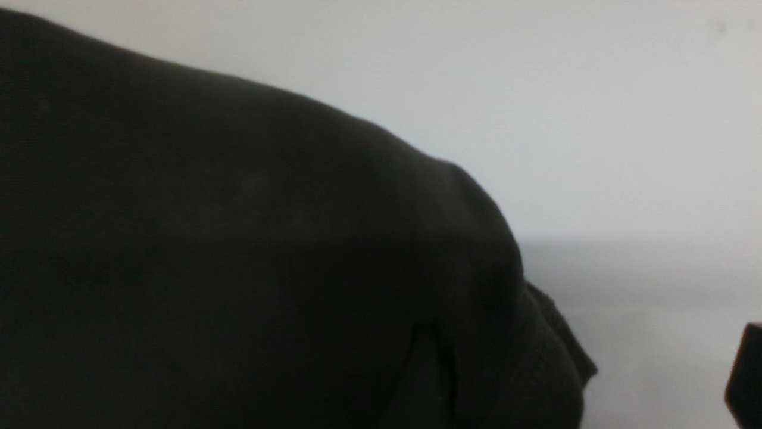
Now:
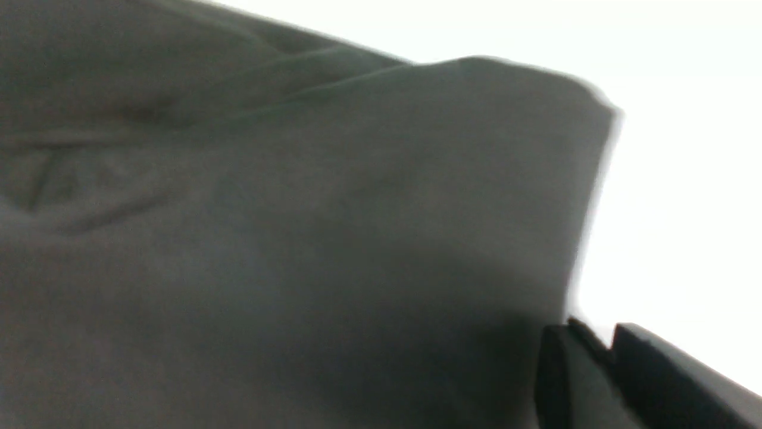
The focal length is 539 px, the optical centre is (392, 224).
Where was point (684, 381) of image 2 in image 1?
on the gripper
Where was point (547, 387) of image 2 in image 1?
on the gripper
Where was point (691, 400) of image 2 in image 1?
on the gripper
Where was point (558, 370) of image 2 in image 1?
on the gripper
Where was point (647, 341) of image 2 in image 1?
on the gripper
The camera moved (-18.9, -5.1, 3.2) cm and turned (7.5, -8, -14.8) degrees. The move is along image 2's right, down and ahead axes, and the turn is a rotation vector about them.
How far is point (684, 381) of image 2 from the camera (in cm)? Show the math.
In image 1: it moves with the camera, so can't triangulate
Depth ~ 8.9 cm
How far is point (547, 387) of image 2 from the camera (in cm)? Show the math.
In image 1: it moves with the camera, so can't triangulate
Depth ~ 9.6 cm
